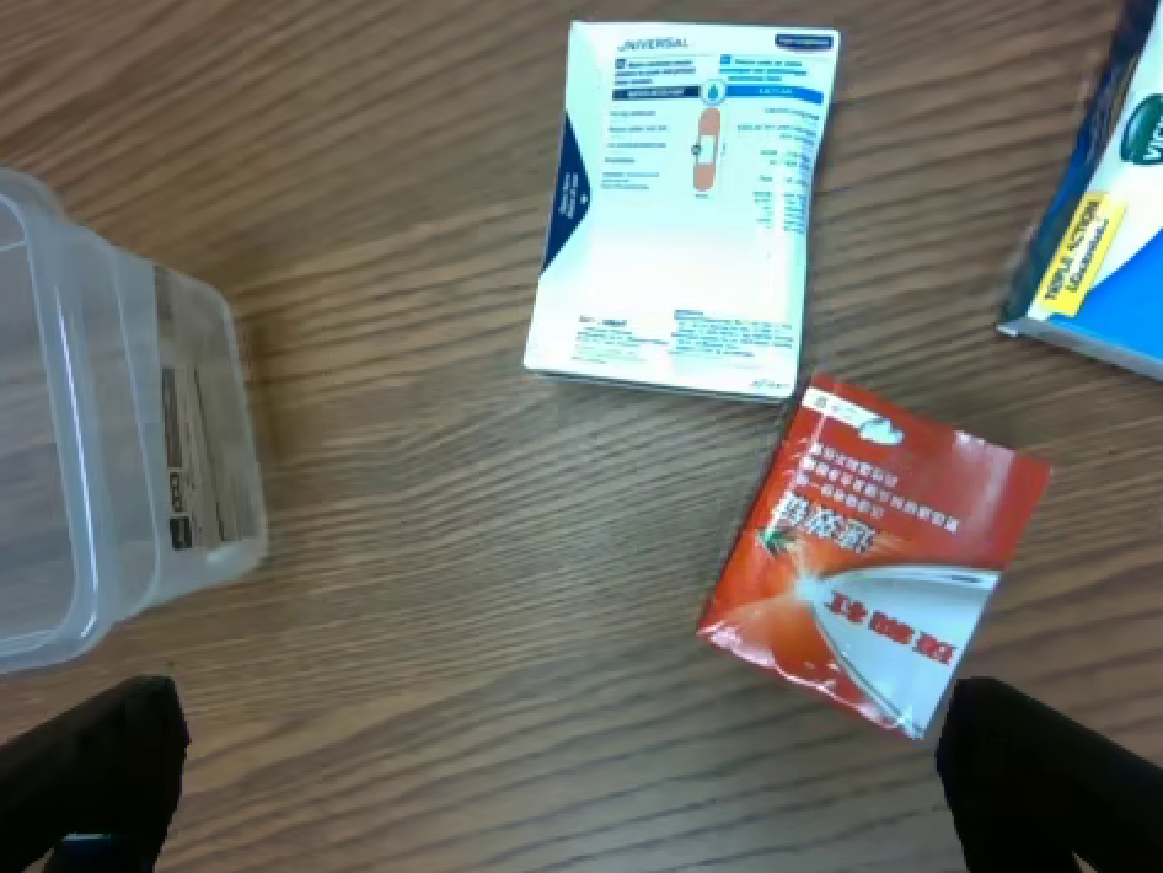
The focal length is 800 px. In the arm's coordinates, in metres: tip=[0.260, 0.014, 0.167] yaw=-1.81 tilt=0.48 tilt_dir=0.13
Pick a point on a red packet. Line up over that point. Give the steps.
Red packet: pixel (893, 505)
Going straight down, the gripper lands at: (651, 541)
Gap right in the picture ~ 0.071 m
Gap up in the picture ~ 0.016 m
Picture right, in the arm's axes = (cos(yaw), sin(yaw)) = (cos(-1.81), sin(-1.81)) = (-0.237, -0.972)
Picture up, in the arm's axes = (-sin(yaw), cos(yaw)) = (0.972, -0.237)
Move = gap right * picture right + gap up * picture up = 0.071 * (-0.237, -0.972) + 0.016 * (0.972, -0.237) = (-0.001, -0.073) m
New position = tip + move = (0.260, 0.014) + (-0.001, -0.073) = (0.259, -0.059) m
Distance to move = sqrt((-0.001)**2 + (-0.073)**2) = 0.073 m
Lined up before moving (within 0.02 m)? 0.073 >= 0.02, so no
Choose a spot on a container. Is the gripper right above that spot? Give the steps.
Container: pixel (20, 495)
Going straight down, the gripper lands at: (651, 541)
Gap right in the picture ~ -0.259 m
Gap up in the picture ~ 0.010 m
Picture right, in the arm's axes = (cos(yaw), sin(yaw)) = (cos(-1.81), sin(-1.81)) = (-0.237, -0.972)
Picture up, in the arm's axes = (-sin(yaw), cos(yaw)) = (0.972, -0.237)
Move = gap right * picture right + gap up * picture up = -0.259 * (-0.237, -0.972) + 0.010 * (0.972, -0.237) = (0.071, 0.249) m
New position = tip + move = (0.260, 0.014) + (0.071, 0.249) = (0.331, 0.263) m
Distance to move = sqrt(0.071**2 + 0.249**2) = 0.259 m
Lined up (within 0.02 m)? 0.259 >= 0.02, so no
